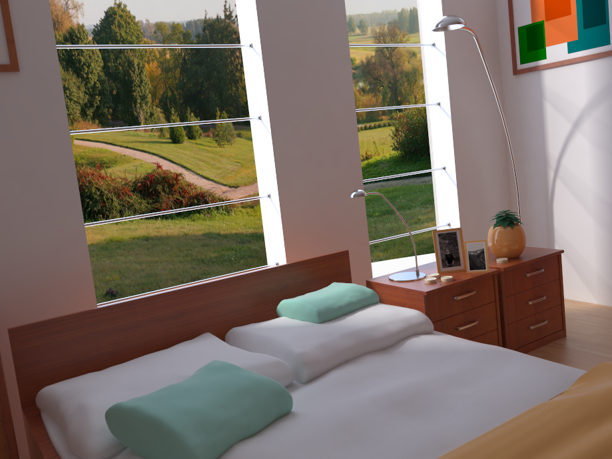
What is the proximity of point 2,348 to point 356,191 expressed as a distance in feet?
4.85

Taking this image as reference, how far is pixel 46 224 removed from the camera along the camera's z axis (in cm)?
222

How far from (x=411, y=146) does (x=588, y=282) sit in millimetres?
2292

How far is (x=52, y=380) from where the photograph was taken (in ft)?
6.66

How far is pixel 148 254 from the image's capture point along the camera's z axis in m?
4.58

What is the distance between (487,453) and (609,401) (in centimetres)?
38

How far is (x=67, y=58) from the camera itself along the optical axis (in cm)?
418

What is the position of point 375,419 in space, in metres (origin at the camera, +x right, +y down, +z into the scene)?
(0.18, 0.50, 1.56)

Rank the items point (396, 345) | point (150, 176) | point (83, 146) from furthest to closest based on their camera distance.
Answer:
point (150, 176), point (83, 146), point (396, 345)

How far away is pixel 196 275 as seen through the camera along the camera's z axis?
4783mm

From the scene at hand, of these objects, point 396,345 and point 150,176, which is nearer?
point 396,345

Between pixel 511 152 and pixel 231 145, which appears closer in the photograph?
pixel 511 152

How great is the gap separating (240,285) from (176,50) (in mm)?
2816

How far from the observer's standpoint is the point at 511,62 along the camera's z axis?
353 cm

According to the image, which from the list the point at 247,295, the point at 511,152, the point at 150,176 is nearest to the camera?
the point at 247,295

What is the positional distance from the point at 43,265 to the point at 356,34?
3.68 metres

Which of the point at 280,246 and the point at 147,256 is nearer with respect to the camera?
the point at 280,246

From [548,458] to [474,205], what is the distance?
240 cm

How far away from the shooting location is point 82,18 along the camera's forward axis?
4.23 meters

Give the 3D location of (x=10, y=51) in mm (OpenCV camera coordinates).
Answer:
(-1072, -646, 2116)

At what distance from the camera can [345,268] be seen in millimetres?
2699

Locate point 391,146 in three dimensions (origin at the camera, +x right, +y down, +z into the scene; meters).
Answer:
(0.76, -0.74, 5.26)

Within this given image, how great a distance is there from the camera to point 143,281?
457 centimetres
